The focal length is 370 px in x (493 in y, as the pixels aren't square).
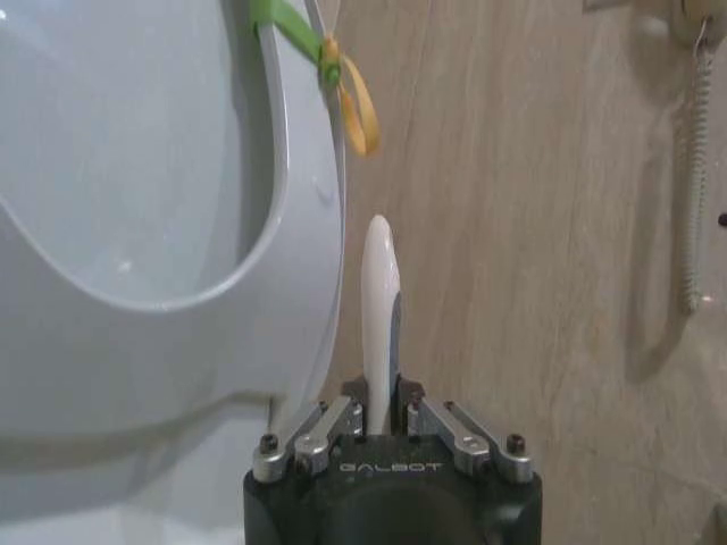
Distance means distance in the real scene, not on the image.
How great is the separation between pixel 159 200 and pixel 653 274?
58.8 cm

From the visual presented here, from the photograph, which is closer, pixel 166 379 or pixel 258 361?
pixel 166 379

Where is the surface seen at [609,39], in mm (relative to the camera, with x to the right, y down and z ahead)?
(384, -286, 581)

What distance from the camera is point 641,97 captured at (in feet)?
1.775

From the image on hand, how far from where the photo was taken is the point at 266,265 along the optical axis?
0.287 m

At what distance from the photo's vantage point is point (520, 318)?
0.566 meters

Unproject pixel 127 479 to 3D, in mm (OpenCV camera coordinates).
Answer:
(-164, 103, 248)

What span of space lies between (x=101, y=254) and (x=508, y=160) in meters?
0.581

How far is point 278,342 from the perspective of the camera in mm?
313

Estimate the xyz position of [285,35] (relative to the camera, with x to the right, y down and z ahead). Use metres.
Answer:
(-0.080, -0.174, 0.351)

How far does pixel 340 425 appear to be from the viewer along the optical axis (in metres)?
0.145

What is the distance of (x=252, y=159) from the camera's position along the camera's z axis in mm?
348

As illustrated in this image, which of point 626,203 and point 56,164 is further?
point 626,203

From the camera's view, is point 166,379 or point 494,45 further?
point 494,45

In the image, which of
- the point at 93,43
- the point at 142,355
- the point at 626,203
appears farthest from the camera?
the point at 626,203

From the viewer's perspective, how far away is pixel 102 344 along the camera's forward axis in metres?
0.201

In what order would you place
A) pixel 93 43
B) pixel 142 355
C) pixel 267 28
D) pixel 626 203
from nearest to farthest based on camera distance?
pixel 142 355
pixel 93 43
pixel 267 28
pixel 626 203

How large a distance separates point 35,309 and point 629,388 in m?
0.599

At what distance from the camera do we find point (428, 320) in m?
0.642

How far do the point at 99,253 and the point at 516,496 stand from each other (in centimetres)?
27.1

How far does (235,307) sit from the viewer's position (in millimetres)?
269

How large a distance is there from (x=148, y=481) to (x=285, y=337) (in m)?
0.125

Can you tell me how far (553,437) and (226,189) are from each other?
487mm
